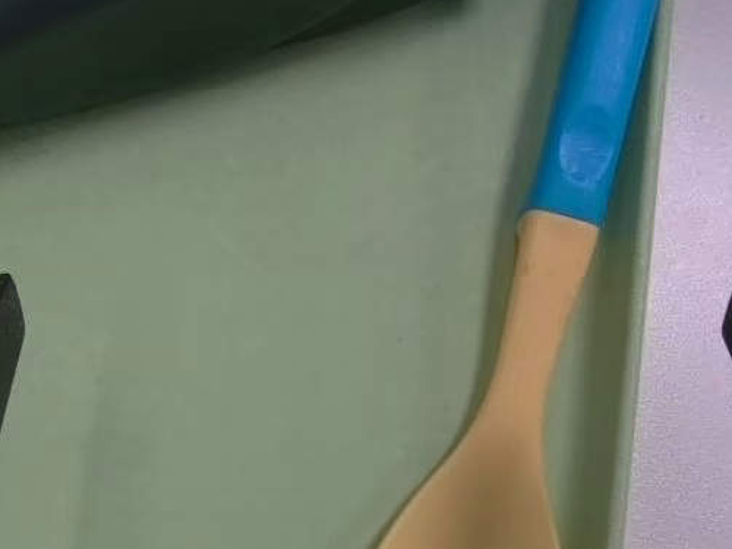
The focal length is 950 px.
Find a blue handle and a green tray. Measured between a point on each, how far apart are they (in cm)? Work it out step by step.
Blue handle: pixel (618, 0), depth ≈ 18.5 cm
Green tray: pixel (248, 227), depth ≈ 18.9 cm
Gap across the image ≈ 8.5 cm
Depth gap = 18.9 − 18.5 = 0.4 cm
Straight-line distance = √(gap across the image² + depth gap²) = √(8.5² + 0.4²) = 8.5 cm
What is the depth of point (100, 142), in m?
0.191
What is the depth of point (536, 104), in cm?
19.5
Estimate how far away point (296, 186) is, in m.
0.191
